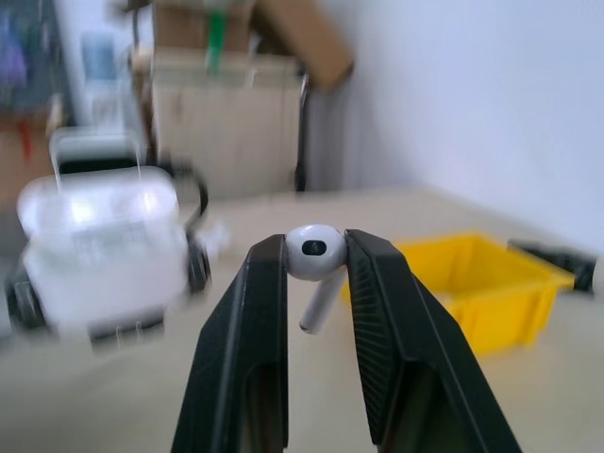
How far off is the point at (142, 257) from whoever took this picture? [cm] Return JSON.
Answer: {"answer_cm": 12.9}
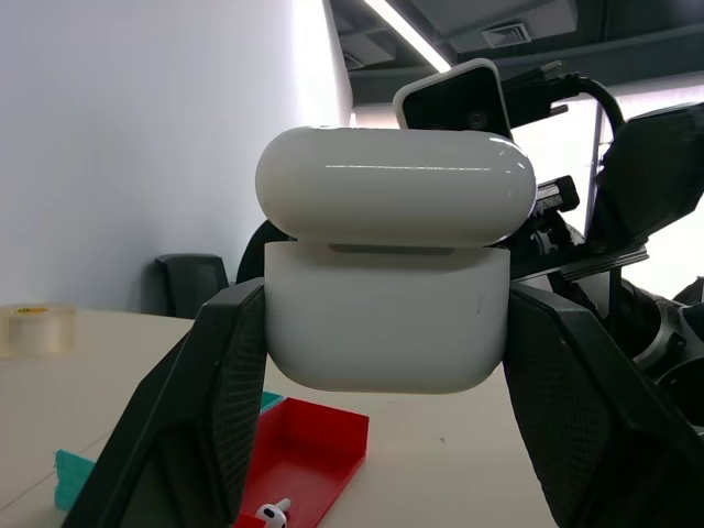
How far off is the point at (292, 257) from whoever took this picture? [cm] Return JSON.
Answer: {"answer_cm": 8.6}
